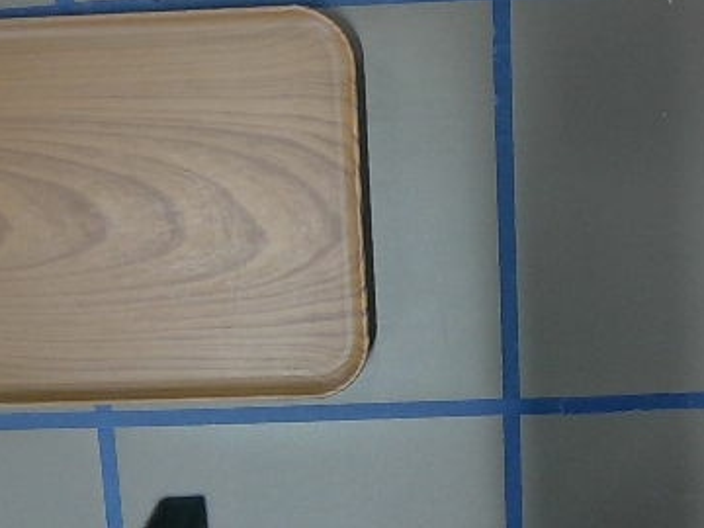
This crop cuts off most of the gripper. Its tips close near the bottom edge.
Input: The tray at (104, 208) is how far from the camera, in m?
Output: About 0.523 metres
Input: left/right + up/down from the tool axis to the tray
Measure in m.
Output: Left by 0.190 metres / up by 0.006 metres
